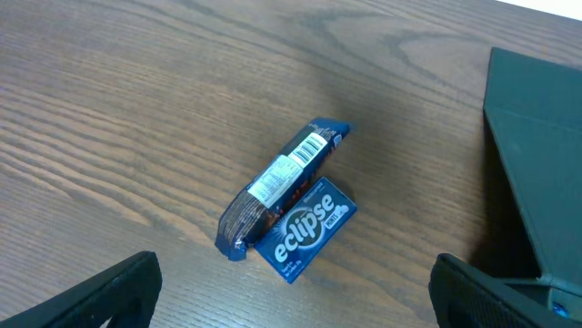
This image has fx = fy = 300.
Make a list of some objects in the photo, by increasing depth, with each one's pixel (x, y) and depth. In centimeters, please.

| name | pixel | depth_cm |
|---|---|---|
| blue eclipse mint box | [295, 240] | 21.6 |
| dark blue snack bar | [271, 193] | 22.5 |
| dark green box | [533, 107] | 28.5 |

